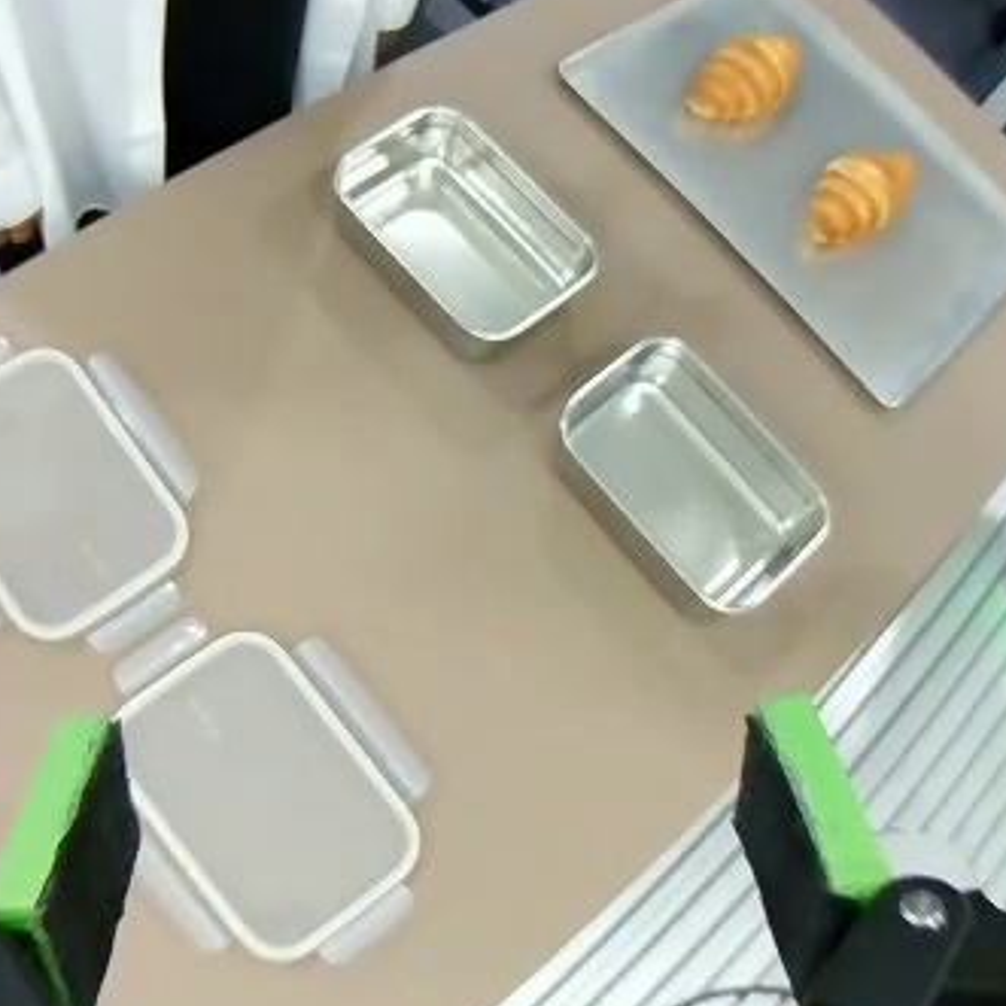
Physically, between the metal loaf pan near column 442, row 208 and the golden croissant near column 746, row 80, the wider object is the metal loaf pan.
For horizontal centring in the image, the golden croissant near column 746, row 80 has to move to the left.
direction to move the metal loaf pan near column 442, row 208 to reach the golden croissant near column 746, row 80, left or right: right
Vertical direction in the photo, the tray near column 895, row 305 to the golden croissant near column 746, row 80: up.
